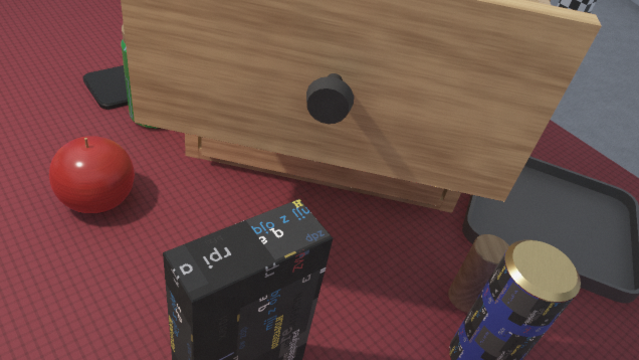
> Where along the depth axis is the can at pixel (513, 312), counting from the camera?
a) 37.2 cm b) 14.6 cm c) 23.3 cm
a) 37.2 cm
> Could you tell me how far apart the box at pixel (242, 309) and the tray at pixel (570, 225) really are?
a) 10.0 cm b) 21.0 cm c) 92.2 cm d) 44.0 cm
d) 44.0 cm
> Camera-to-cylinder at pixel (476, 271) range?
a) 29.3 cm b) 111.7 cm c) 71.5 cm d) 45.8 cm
d) 45.8 cm
